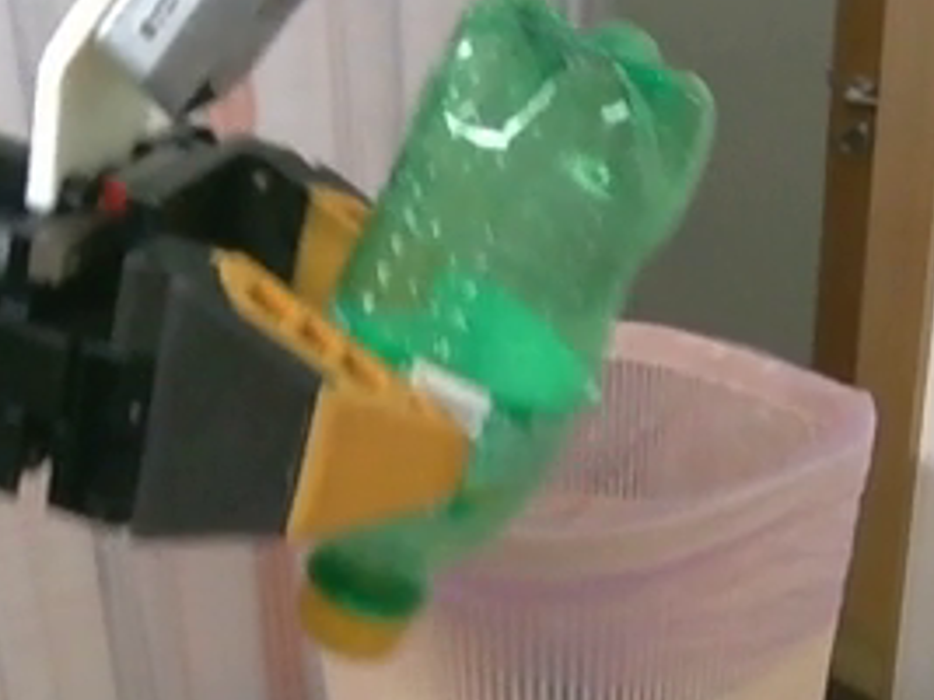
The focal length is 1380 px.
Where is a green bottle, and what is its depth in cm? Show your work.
Location: (554, 152)
Opposite edges: (343, 272), (596, 392)
Size in the image = √((596 − 343)² + (392 − 272)²) = 280 px
True size ≈ 6.2 cm
Distance = focal length × true size ÷ size in the image = 1380 × 6.2 ÷ 280 = 30.6 cm
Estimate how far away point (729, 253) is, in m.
2.41
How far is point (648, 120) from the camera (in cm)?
27.8
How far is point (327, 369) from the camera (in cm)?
27.7
